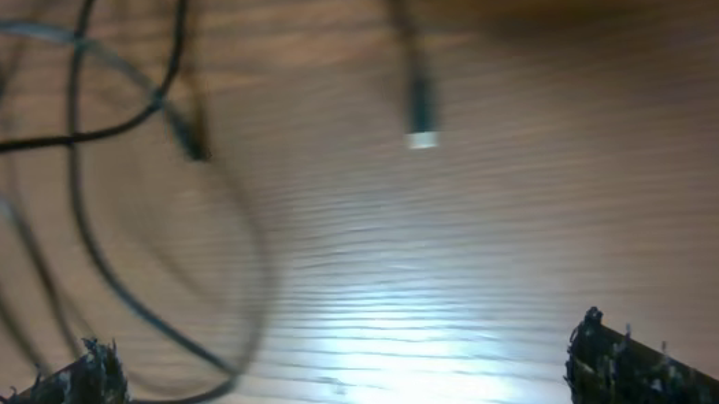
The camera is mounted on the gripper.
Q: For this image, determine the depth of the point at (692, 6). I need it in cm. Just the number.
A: 18.7
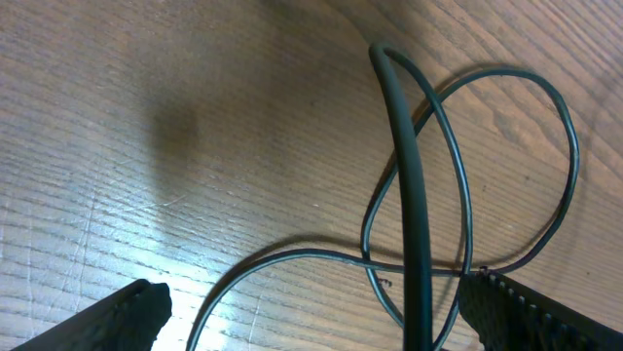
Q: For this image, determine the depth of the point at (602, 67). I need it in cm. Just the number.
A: 22.6
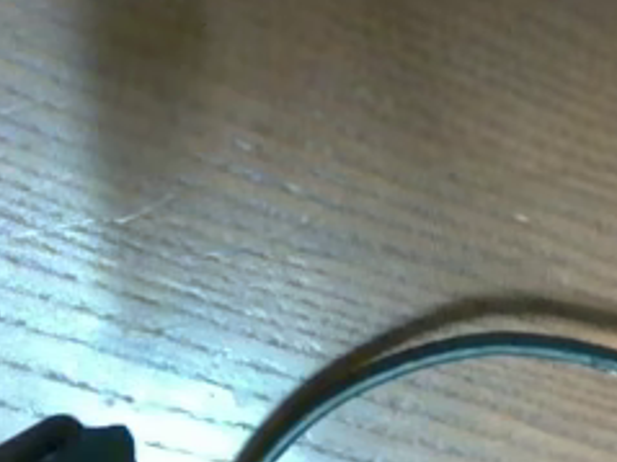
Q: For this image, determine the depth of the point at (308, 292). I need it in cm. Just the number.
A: 16.9
